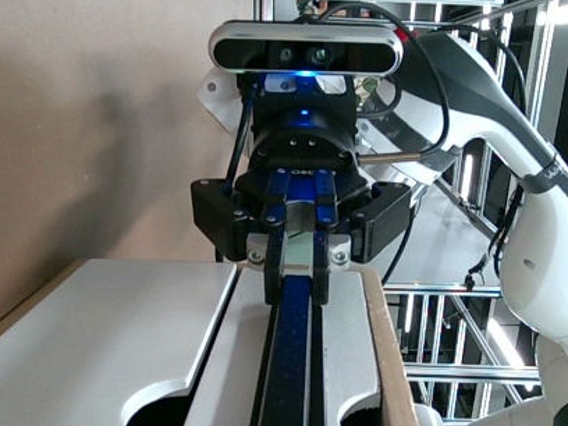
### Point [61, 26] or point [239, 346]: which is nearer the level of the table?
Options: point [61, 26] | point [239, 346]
point [61, 26]

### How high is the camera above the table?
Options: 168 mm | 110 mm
168 mm

